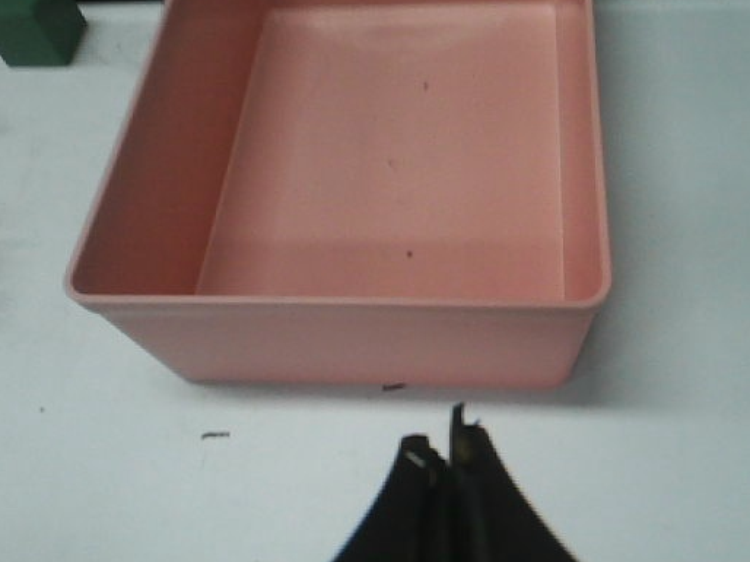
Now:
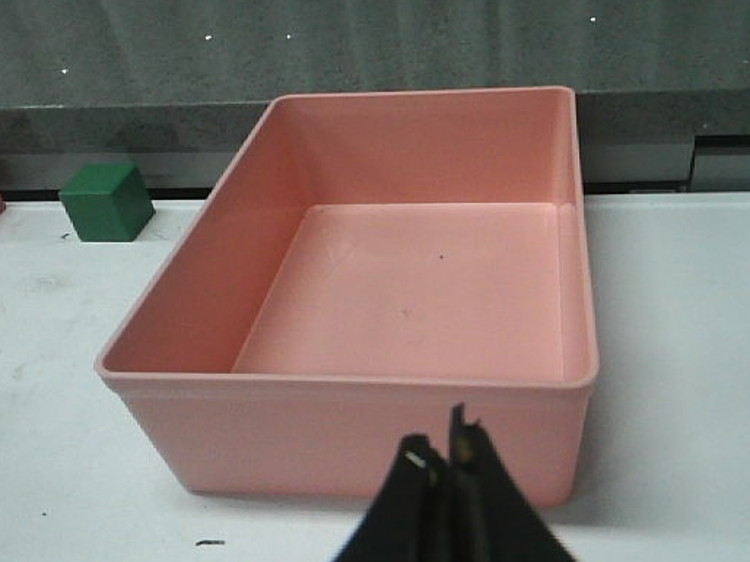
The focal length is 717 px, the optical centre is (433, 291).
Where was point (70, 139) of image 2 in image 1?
out of view
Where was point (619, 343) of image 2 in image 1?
[623, 194]
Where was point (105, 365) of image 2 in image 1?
[76, 286]
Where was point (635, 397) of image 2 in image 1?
[638, 260]
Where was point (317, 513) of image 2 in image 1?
[318, 399]
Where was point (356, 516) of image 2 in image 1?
[358, 401]
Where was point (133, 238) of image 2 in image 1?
[68, 62]
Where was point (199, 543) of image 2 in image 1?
[204, 436]
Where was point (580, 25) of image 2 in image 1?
out of view
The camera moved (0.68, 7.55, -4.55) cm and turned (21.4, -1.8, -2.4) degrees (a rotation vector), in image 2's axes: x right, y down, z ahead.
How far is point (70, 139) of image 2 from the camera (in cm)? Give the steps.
In image 1: out of view, so can't triangulate
Depth by eye: about 63.8 cm
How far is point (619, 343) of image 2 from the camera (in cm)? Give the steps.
In image 1: (623, 194)
Lens distortion: small
With the camera's turn undone = (623, 194) rotated by (-21.4, 1.8, 2.4) degrees = (650, 475)
Shift in y = 475 - 343 = 132 px
Pixels from centre = 475 - 291 = 184 px
Depth = (focal length * move down - pixels from centre * move ahead) / shift = (717 * 7.55 - 184 * (-4.55)) / 132 = (5413.35 - (-837.2)) / 132 = 6250.55 / 132 = 47.4 cm
